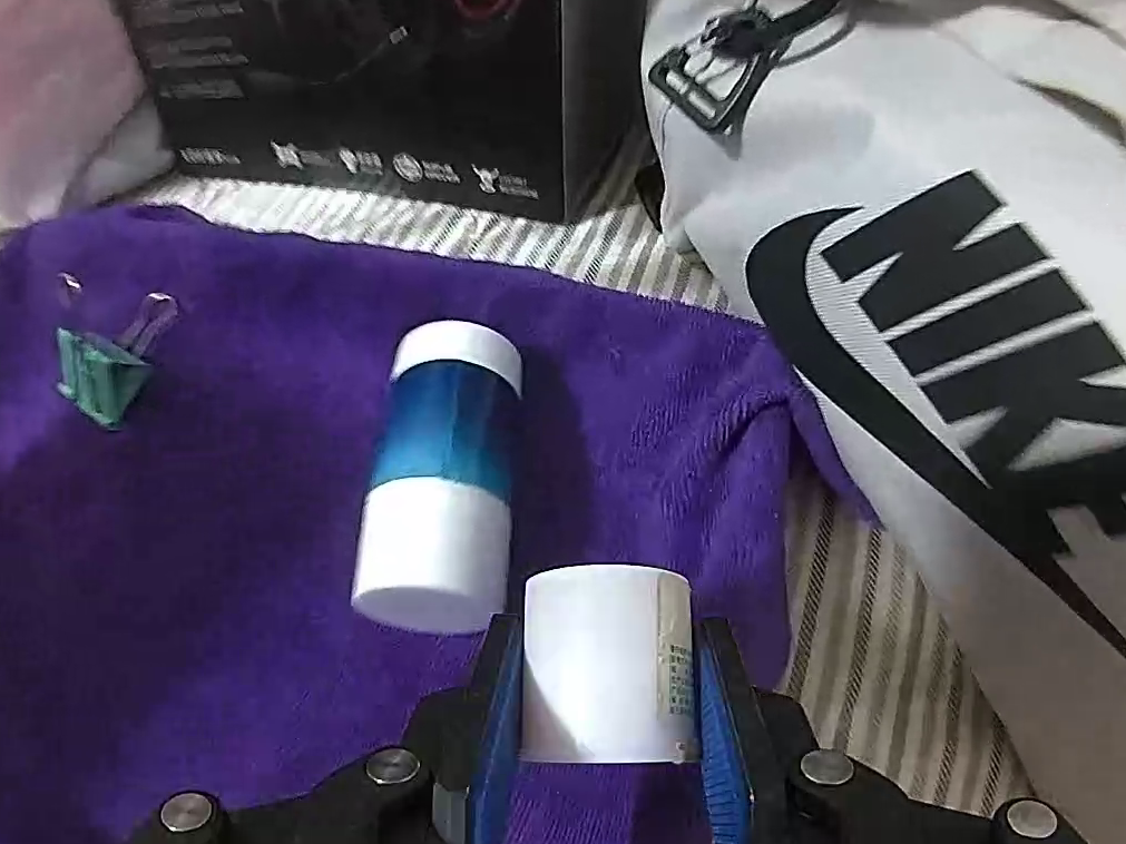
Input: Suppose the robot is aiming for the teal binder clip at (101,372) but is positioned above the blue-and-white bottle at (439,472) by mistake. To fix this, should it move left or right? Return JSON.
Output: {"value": "left"}
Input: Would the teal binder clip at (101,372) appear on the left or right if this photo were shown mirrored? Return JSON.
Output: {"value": "right"}
